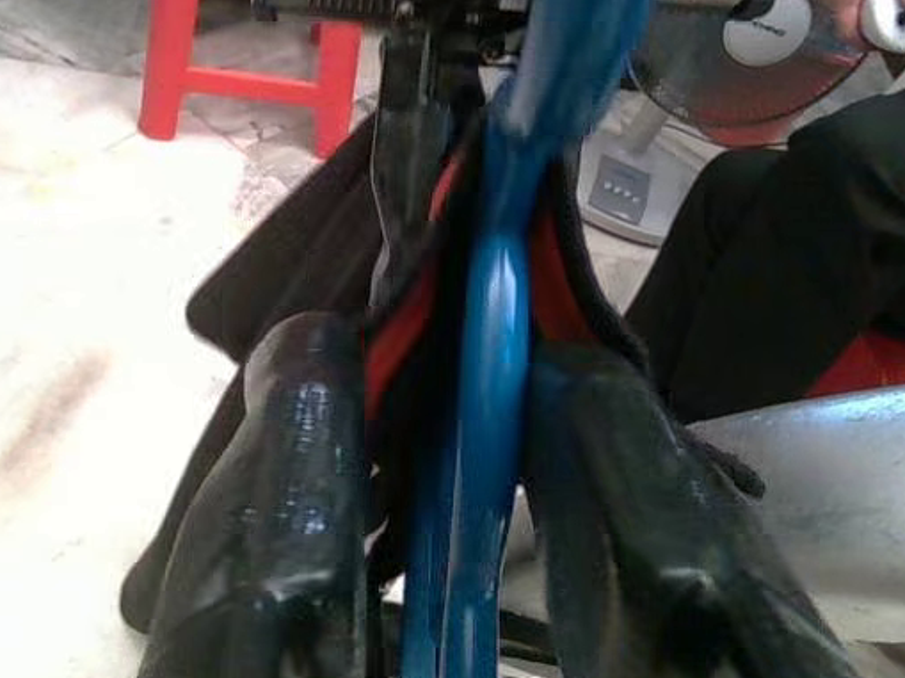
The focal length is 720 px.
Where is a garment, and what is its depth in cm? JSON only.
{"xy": [797, 250], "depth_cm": 59.3}
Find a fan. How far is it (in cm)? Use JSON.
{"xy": [717, 72], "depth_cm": 102.8}
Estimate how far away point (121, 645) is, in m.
0.693
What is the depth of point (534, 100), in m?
0.074
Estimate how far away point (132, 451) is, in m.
0.815
